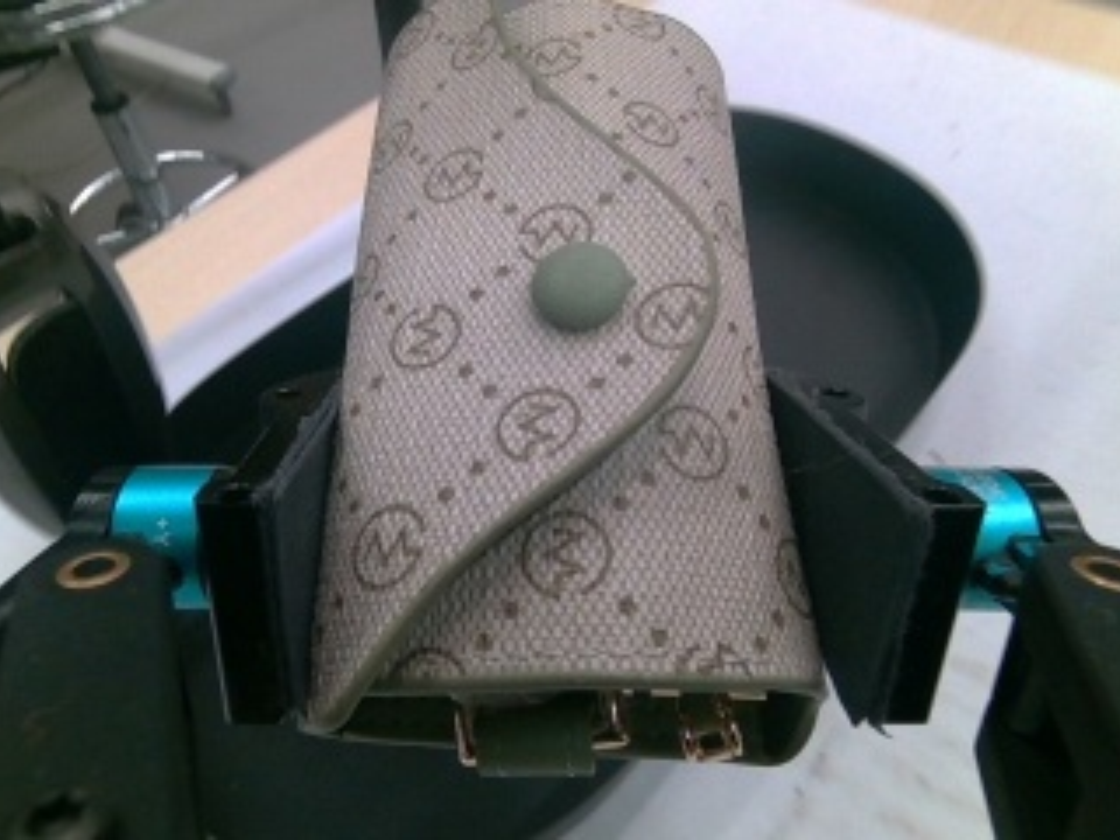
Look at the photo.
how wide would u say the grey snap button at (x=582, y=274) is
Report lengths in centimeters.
Approximately 1.0 cm.

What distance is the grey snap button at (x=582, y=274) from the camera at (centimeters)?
Roughly 8.5 cm.

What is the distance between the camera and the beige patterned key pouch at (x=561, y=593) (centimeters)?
Close to 7.6 cm.

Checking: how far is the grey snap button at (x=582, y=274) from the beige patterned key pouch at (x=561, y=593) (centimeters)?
About 3.5 cm apart.

